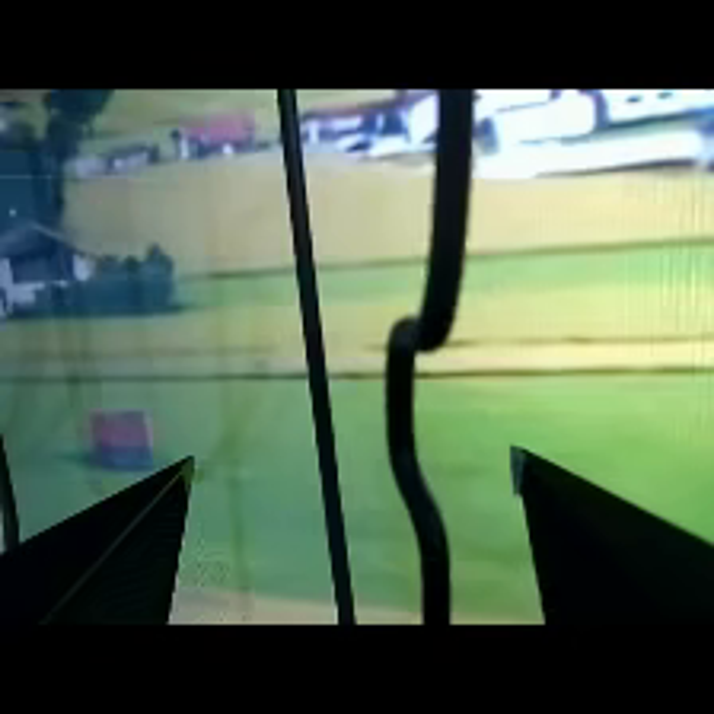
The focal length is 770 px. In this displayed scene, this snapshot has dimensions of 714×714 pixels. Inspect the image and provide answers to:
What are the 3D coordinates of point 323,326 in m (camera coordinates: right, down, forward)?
(-0.003, -0.012, 0.210)

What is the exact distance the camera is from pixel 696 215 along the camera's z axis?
0.540 feet

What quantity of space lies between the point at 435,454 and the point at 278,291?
2.44 inches

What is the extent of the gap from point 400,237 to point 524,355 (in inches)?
1.69

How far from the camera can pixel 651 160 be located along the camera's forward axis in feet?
0.545

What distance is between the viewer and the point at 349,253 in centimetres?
20.2

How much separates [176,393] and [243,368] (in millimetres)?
27

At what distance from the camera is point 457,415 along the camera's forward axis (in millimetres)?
198

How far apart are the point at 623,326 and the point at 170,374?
0.433 feet

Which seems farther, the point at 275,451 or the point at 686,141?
the point at 275,451

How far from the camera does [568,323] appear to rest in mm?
181

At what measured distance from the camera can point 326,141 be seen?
0.198 meters

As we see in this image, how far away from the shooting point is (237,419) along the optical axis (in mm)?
229

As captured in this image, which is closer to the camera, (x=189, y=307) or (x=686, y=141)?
(x=686, y=141)

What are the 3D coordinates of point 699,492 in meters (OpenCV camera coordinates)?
(0.084, 0.028, 0.176)

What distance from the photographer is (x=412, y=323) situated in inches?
7.81

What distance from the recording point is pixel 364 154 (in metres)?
0.194

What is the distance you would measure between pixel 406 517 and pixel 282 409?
0.047 meters

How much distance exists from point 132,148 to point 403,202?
3.43 inches

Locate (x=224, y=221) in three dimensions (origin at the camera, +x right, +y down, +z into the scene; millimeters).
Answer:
(-31, -42, 216)
